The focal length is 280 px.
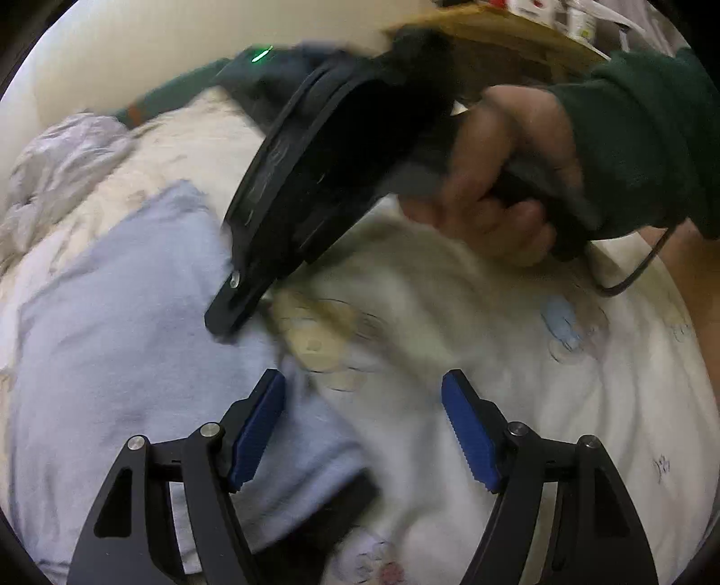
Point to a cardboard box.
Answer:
(495, 32)

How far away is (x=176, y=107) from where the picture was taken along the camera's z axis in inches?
32.67

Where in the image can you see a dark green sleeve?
(638, 139)

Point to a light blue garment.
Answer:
(112, 351)

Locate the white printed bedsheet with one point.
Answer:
[562,427]

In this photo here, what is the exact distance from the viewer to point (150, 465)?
0.179 ft

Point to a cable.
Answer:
(638, 269)
